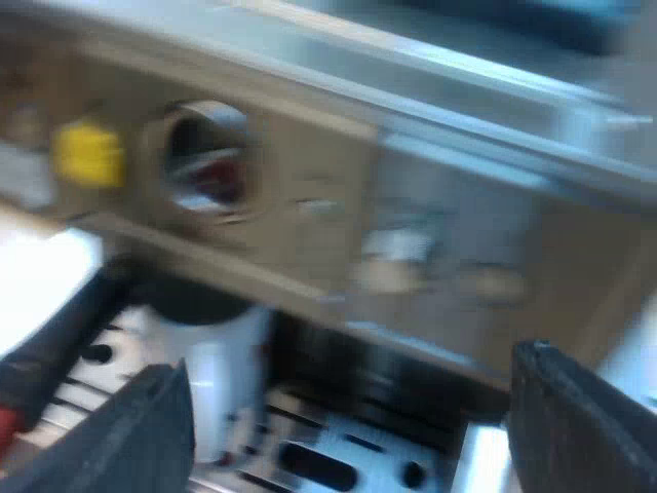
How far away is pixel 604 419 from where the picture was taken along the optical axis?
0.274ft

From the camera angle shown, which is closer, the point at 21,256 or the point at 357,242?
the point at 357,242

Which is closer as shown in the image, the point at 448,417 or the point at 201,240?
the point at 201,240

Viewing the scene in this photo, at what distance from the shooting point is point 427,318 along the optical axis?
22.9 centimetres

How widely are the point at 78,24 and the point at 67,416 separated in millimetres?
281

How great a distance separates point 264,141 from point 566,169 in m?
0.093

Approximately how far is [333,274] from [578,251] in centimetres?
8.3

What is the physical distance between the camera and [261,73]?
0.195 m

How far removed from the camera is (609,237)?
19.4 centimetres

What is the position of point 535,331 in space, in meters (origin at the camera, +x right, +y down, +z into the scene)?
(0.069, 0.026, 0.221)

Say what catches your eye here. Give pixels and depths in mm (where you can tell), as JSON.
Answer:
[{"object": "mug", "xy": [221, 380], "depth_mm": 383}, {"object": "handle", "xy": [51, 344]}]

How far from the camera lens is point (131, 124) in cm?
21.8

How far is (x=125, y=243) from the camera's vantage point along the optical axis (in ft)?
0.842

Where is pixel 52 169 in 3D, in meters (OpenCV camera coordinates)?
(-0.109, -0.034, 0.243)

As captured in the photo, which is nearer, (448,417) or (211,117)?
(211,117)

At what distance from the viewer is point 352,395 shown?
17.14 inches

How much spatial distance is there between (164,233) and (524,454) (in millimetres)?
175

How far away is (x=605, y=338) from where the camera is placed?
0.721ft
